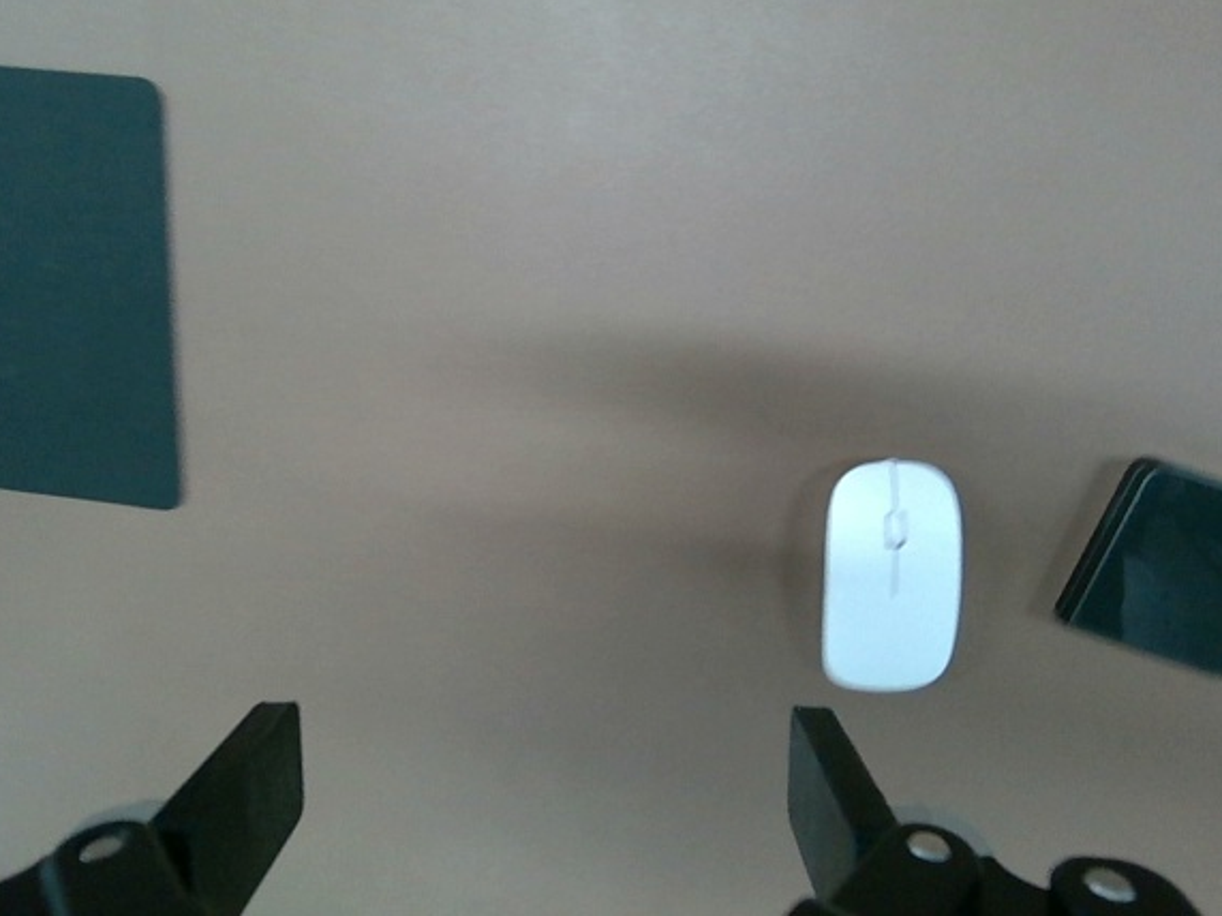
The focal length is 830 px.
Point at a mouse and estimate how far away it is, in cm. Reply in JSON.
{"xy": [895, 521], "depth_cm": 37.2}
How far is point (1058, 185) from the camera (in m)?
0.341
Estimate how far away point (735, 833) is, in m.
0.438
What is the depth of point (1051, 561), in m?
0.381
